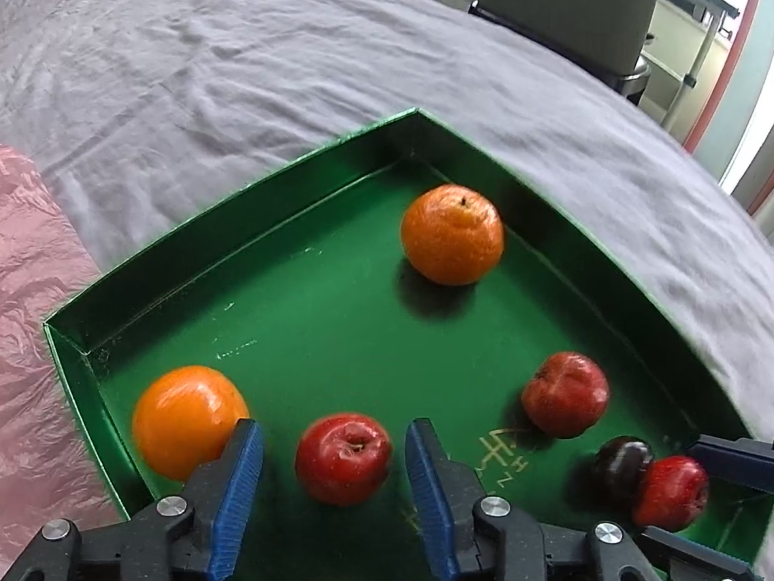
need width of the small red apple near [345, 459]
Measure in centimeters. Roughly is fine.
A gripper closing on the small red apple near [345, 459] needs an opening of about 3 centimeters.
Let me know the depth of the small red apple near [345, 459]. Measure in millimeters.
The small red apple near [345, 459] is at a depth of 117 millimeters.
